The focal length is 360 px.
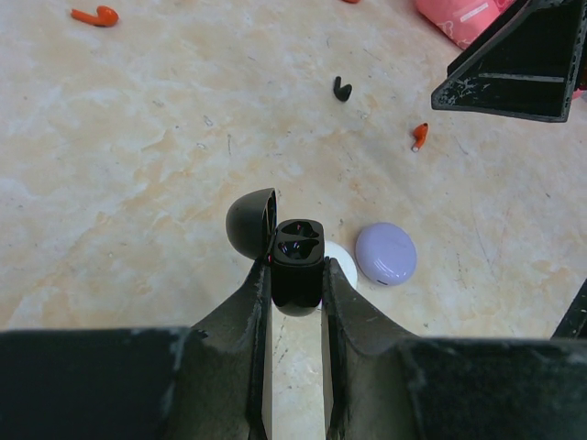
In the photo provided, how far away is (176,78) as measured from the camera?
287 mm

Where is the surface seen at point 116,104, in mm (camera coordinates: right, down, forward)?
(-131, -84, 257)

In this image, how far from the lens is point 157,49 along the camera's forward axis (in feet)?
0.958

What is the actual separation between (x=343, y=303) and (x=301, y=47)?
333mm

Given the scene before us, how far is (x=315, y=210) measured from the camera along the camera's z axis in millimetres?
280

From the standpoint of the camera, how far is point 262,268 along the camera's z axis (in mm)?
127

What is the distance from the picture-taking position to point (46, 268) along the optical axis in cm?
19.6

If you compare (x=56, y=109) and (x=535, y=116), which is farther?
(x=56, y=109)

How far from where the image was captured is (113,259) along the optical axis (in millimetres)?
211

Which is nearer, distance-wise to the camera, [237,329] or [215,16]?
[237,329]

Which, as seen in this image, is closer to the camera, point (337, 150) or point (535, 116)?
point (535, 116)

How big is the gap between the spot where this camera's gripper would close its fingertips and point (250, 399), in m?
0.073

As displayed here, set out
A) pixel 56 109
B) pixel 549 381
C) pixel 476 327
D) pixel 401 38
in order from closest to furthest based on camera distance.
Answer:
1. pixel 549 381
2. pixel 56 109
3. pixel 476 327
4. pixel 401 38

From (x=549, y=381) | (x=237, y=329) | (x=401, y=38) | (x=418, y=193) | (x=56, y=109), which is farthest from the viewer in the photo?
(x=401, y=38)

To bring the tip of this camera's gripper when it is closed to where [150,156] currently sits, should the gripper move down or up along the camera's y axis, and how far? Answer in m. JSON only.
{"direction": "up", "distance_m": 0.064}

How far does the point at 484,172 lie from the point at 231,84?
0.915 ft

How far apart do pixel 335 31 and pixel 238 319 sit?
39.5 centimetres

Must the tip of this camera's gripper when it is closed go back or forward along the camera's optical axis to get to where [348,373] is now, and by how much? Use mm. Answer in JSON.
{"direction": "back", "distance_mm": 73}

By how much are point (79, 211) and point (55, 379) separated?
0.704ft

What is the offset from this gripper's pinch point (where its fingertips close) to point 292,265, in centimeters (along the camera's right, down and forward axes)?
(-0.3, -0.3, -2.4)

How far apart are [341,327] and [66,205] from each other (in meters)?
0.201

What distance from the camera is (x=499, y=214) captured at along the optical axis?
365mm

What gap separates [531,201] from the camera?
396 mm

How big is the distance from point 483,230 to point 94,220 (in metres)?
0.330

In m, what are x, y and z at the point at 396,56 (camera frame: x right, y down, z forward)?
(0.117, -0.195, 0.423)

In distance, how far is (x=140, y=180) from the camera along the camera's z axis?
23.8cm

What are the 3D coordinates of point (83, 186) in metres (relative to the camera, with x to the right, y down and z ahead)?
(-0.134, -0.021, 0.223)
